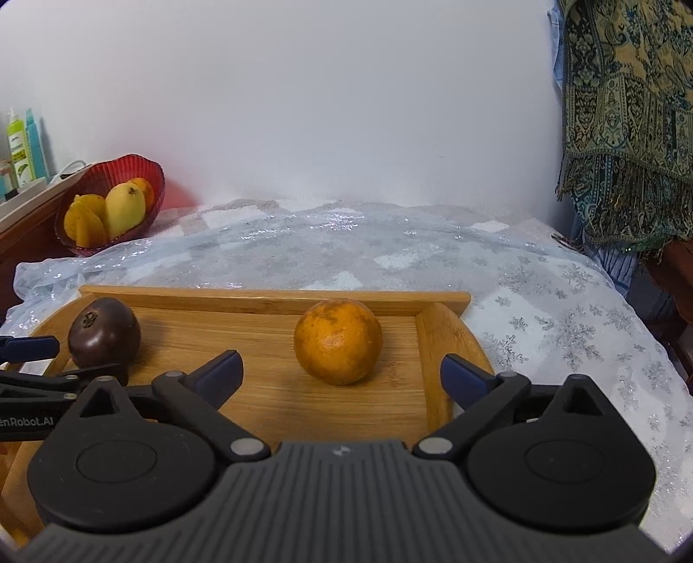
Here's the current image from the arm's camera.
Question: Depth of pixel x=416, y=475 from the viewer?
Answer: About 48mm

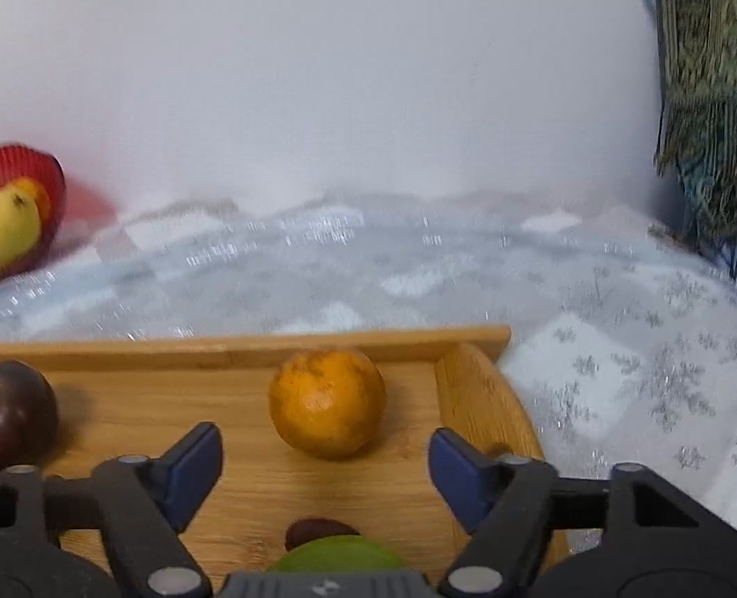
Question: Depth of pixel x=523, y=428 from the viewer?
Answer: About 203mm

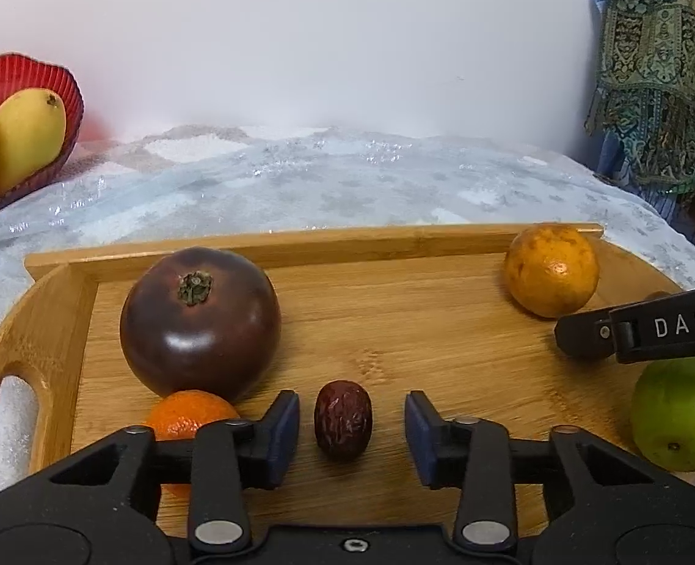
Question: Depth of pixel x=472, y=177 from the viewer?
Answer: About 422mm

